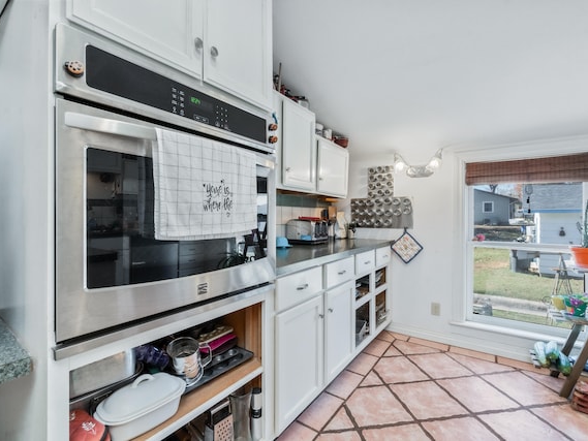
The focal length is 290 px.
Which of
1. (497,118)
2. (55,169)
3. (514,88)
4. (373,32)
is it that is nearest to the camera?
(55,169)

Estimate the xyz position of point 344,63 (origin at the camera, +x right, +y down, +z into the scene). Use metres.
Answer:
(0.30, -0.93, 1.71)

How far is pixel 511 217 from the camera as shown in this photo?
2.53m

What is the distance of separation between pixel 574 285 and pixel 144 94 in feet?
10.6

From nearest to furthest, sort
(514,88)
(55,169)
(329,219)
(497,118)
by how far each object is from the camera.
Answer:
(55,169)
(514,88)
(497,118)
(329,219)

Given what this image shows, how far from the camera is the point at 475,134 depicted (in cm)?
234

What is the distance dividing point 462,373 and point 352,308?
38.4 inches

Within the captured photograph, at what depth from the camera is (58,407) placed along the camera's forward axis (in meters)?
0.66

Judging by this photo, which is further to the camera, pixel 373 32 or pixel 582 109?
pixel 582 109

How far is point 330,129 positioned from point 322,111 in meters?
0.25

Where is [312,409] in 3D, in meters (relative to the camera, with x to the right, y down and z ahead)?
(0.11, 1.15, 1.75)

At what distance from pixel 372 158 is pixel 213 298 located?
7.98 ft

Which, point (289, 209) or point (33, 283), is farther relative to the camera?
point (289, 209)

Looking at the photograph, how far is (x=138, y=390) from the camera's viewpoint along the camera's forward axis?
89 cm

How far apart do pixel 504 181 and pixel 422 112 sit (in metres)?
1.04

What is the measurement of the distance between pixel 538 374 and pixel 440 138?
1974mm

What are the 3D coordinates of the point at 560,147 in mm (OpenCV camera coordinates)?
(2081, -574, 2241)

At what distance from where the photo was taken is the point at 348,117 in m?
2.32

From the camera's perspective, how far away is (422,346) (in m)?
2.61

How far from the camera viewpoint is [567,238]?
7.60 ft

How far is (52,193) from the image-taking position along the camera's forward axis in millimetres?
631

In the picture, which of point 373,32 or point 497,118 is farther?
point 497,118

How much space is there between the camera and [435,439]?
152 centimetres
